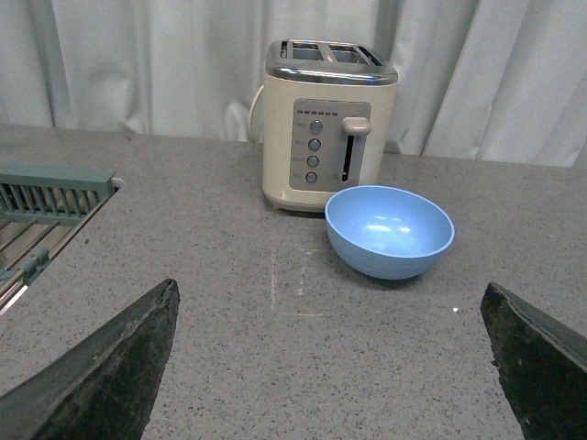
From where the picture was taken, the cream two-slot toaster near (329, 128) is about 0.41 meters away.
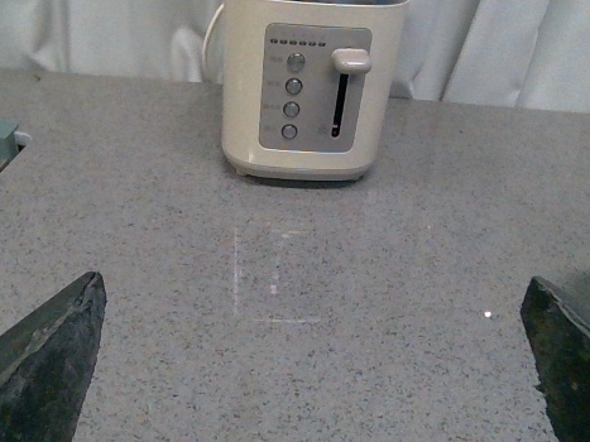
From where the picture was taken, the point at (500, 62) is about 0.67 meters away.
